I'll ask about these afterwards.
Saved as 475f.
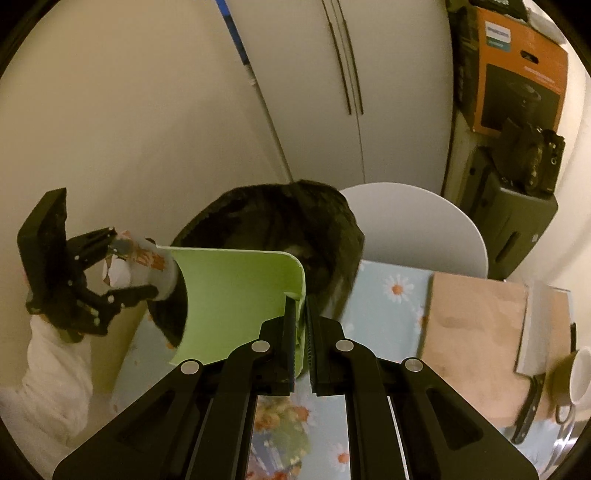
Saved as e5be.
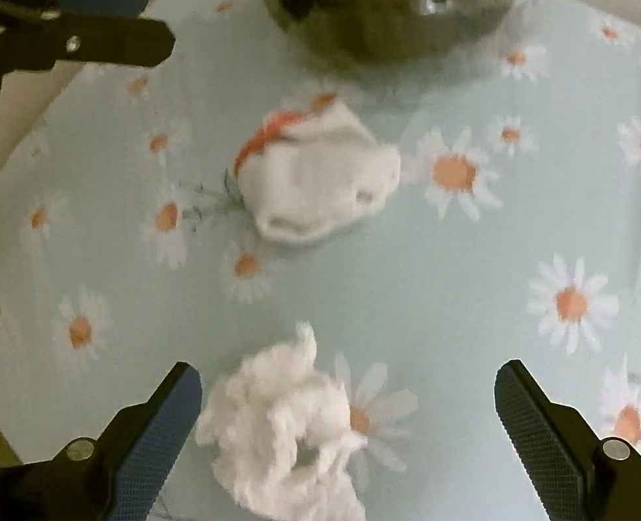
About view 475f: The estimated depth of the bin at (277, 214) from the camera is thirty-four centimetres.
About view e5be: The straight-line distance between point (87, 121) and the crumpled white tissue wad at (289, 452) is thirty-five centimetres.
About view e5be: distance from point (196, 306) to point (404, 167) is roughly fifteen centimetres
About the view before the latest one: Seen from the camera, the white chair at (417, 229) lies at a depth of thirty-seven centimetres.
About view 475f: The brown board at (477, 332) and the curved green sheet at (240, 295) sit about thirty-five centimetres from each other.
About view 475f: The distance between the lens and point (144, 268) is eighteen centimetres.
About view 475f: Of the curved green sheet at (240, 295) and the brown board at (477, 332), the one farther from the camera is the brown board.
